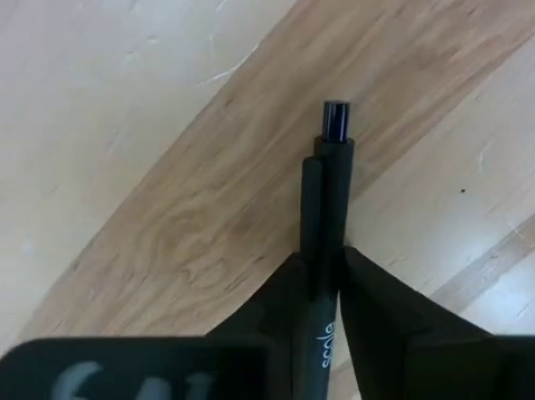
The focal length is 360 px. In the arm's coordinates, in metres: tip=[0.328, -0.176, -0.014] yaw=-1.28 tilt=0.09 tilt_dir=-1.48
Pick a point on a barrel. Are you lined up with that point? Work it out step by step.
Barrel: pixel (320, 260)
Spot straight below the gripper: (321, 265)
Error right in the image ≈ -0.003 m
Error up in the image ≈ 0.008 m
Image right, in the arm's axes = (cos(yaw), sin(yaw)) = (cos(-1.28), sin(-1.28)) = (0.287, -0.958)
Image up, in the arm's axes = (-sin(yaw), cos(yaw)) = (0.958, 0.287)
Move = error right × image right + error up × image up = -0.003 × (0.287, -0.958) + 0.008 × (0.958, 0.287) = (0.007, 0.005) m
New position = tip + move = (0.328, -0.176) + (0.007, 0.005) = (0.335, -0.171) m
Length of the move = √(0.007² + 0.005²) = 0.009 m
Lined up (within 0.02 m)? 0.009 < 0.02, so yes
